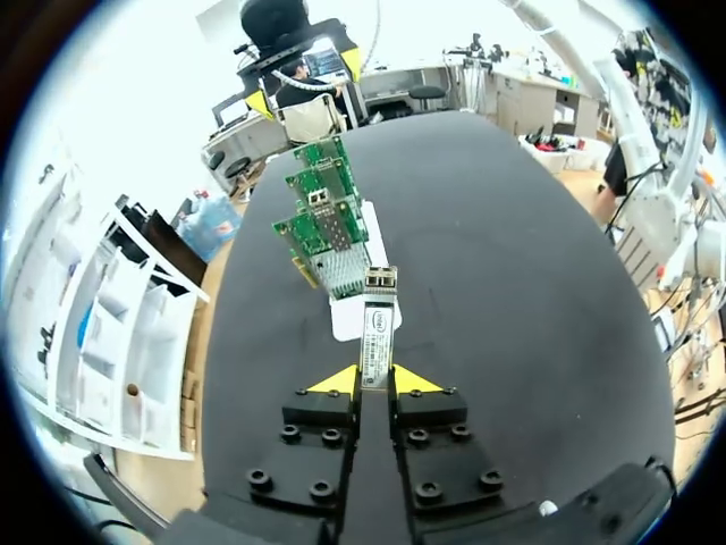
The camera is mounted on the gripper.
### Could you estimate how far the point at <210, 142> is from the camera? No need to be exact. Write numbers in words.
Six feet.

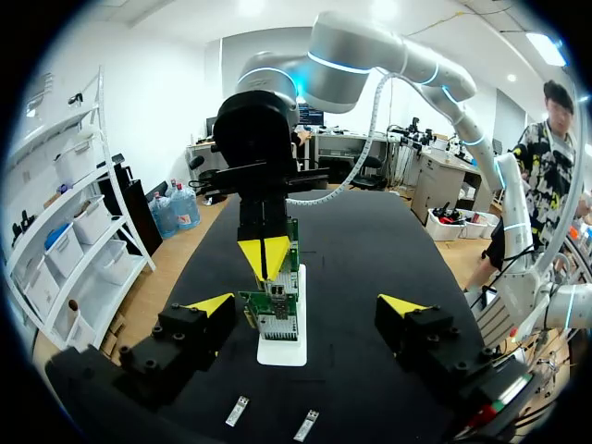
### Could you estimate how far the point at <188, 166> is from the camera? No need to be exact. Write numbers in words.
Eight feet.

